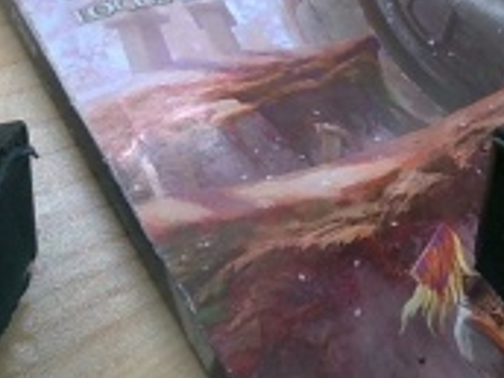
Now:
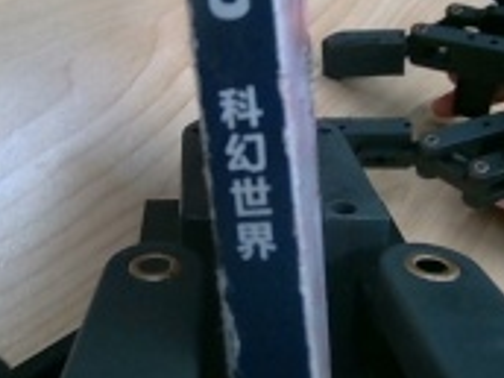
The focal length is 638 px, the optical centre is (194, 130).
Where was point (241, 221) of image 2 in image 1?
moved
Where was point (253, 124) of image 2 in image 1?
moved
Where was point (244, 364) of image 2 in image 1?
moved
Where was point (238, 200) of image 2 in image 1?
moved
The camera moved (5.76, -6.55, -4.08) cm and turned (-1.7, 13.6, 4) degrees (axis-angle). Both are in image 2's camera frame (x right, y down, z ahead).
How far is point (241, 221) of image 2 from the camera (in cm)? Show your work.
Match in image 1: it moved, so can't triangulate
Depth ~ 5.6 cm
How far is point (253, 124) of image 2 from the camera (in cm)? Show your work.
Match in image 1: it moved, so can't triangulate
Depth ~ 5.4 cm
